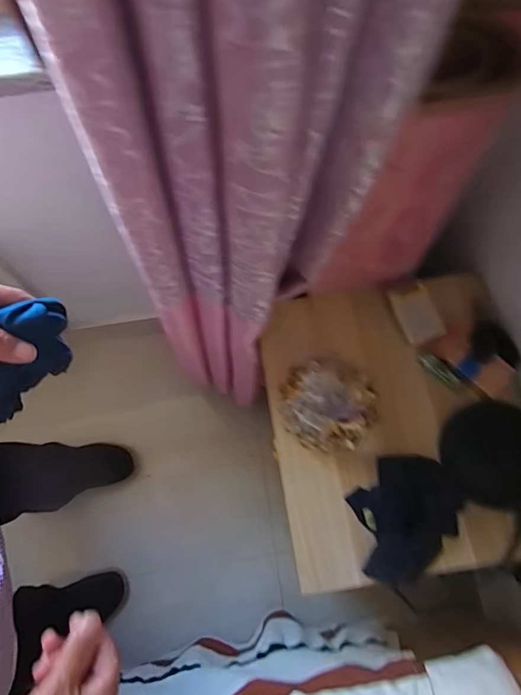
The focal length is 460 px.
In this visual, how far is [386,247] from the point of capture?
595mm

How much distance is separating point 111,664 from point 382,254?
531 millimetres

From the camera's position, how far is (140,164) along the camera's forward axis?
1.208 feet

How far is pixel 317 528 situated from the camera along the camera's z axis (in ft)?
2.053

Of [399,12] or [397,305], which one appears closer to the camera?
[399,12]

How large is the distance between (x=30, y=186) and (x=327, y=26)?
0.556m

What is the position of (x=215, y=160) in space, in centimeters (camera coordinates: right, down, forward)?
(-3.6, -15.2, 37.4)

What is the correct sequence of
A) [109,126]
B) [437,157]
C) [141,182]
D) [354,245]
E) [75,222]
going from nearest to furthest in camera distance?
[109,126], [141,182], [437,157], [354,245], [75,222]

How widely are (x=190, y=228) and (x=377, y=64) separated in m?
0.226

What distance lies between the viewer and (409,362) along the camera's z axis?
2.196ft

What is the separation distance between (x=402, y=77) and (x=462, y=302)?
41.4 cm

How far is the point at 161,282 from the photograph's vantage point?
547 mm

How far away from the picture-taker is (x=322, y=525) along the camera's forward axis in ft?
2.060

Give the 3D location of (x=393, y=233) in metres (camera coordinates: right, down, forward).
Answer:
(0.163, -0.140, 0.564)

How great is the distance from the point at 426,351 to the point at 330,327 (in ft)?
0.464

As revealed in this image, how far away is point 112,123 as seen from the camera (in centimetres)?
32.4

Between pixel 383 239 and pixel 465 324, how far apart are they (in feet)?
0.631

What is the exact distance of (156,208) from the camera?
42.0cm

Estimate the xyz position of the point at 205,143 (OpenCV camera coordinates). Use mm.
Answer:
(-43, -159, 359)

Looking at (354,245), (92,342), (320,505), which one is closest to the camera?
(354,245)

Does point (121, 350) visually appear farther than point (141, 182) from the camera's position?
Yes

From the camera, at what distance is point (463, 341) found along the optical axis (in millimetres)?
653

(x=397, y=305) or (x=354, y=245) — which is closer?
(x=354, y=245)
